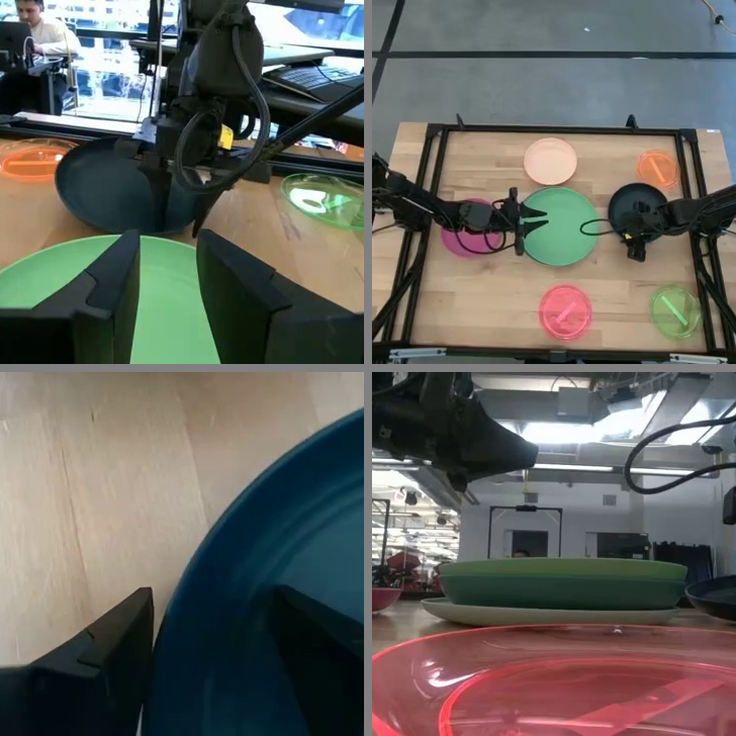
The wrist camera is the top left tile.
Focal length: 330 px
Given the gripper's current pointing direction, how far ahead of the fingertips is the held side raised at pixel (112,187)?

About 32.4 cm

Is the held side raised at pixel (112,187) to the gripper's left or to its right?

Left

